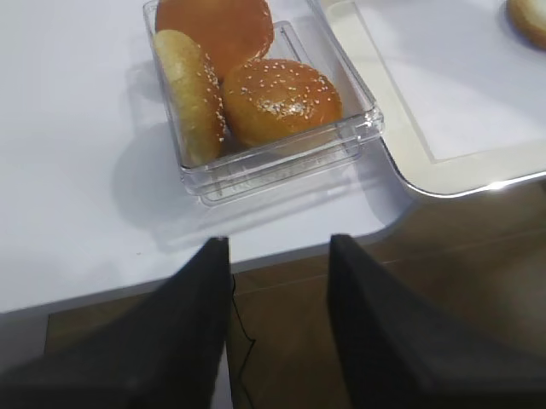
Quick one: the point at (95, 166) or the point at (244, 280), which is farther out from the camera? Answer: point at (244, 280)
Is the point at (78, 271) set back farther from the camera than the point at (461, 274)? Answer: No.
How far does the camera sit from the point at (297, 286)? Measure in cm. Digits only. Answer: 110.2
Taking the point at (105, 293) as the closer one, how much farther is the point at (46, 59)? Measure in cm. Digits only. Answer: 10.4
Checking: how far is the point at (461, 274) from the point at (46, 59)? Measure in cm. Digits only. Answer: 106.3
